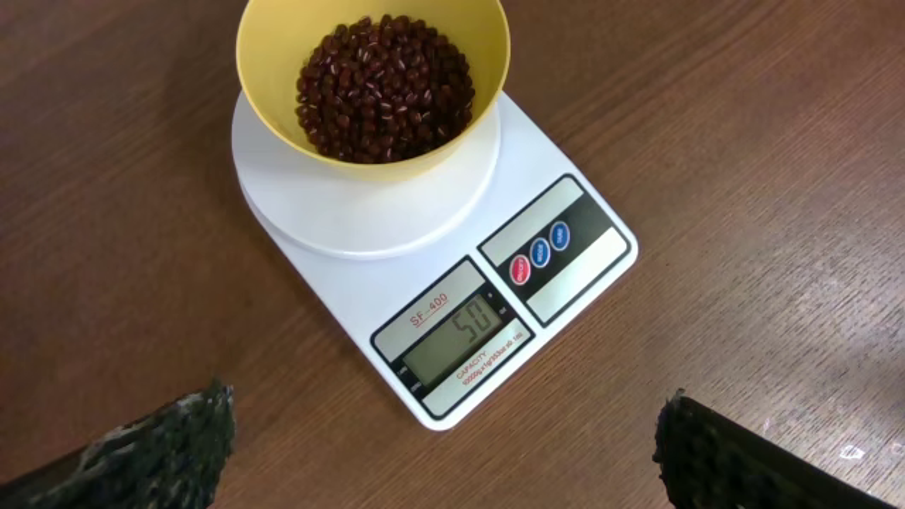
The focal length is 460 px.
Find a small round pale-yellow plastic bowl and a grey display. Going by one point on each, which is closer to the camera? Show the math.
Small round pale-yellow plastic bowl: at (266, 57), depth ≈ 21.5 cm
Grey display: at (460, 328), depth ≈ 23.8 cm
Compare the depths: 21.5 < 23.8
Closer: small round pale-yellow plastic bowl
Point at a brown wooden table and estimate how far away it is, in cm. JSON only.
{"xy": [748, 127], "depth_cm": 28.6}
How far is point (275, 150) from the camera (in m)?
0.238
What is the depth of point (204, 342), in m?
0.253
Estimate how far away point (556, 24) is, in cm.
30.0
